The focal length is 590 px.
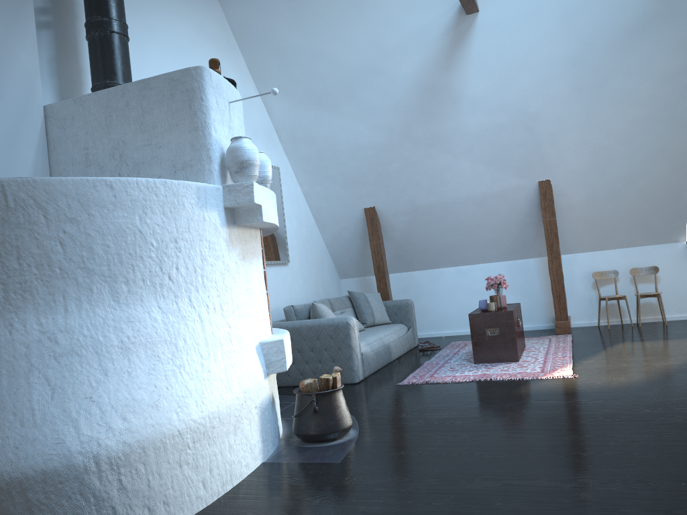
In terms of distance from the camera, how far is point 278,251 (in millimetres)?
7023

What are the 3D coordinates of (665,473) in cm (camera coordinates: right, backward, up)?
(138, -255, -93)

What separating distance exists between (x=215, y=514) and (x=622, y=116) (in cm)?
584

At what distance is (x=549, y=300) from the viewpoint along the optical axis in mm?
7850

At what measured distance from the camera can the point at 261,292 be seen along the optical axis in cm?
383

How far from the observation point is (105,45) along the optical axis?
4.08 meters

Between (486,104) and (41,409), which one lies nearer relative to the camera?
(41,409)

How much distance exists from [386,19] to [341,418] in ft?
14.3

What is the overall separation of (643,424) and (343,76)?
16.0ft

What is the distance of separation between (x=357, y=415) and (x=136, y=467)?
2.03 meters

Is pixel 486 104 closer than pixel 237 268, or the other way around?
pixel 237 268

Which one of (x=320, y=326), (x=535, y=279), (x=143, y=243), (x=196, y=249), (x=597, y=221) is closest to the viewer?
(x=143, y=243)

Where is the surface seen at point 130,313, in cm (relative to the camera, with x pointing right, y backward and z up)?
(-101, -281, -26)

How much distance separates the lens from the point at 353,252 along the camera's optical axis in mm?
8491

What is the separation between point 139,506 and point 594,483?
6.25 feet

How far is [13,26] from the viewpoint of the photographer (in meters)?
3.69

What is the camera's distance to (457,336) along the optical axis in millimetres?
8163

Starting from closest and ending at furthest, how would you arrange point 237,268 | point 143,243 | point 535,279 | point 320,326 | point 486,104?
point 143,243, point 237,268, point 320,326, point 486,104, point 535,279

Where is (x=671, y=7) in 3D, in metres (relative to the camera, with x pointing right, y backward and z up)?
(3.10, -5.63, 2.37)

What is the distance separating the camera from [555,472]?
2.70m

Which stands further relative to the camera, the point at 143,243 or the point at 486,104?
the point at 486,104

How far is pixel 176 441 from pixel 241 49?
524 cm

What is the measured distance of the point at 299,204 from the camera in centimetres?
783
